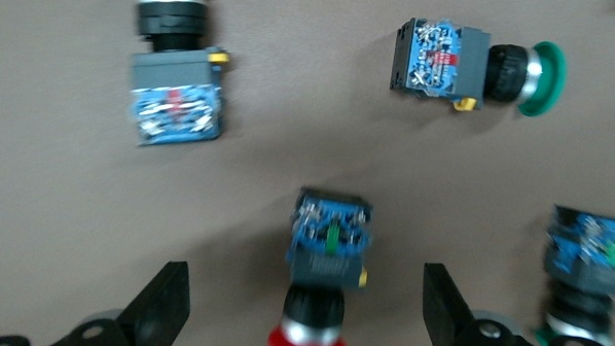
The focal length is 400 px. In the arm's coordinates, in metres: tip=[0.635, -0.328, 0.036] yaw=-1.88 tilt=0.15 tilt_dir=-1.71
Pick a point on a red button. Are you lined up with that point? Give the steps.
Red button: at (324, 276)
Spot straight below the gripper: (303, 248)
Error right in the picture ≈ 0.010 m
Error up in the picture ≈ -0.014 m
Picture right, in the arm's axes = (cos(yaw), sin(yaw)) = (cos(-1.88), sin(-1.88)) = (-0.304, -0.953)
Picture up, in the arm's axes = (-sin(yaw), cos(yaw)) = (0.953, -0.304)
Move = error right * picture right + error up * picture up = 0.010 * (-0.304, -0.953) + (-0.014) * (0.953, -0.304) = (-0.016, -0.005) m
Goal = tip + move = (0.635, -0.328) + (-0.016, -0.005) = (0.619, -0.333) m
Distance to move = sqrt((-0.016)^2 + (-0.005)^2) = 0.017 m
Lined up (within 0.02 m)? 0.017 < 0.02, so yes
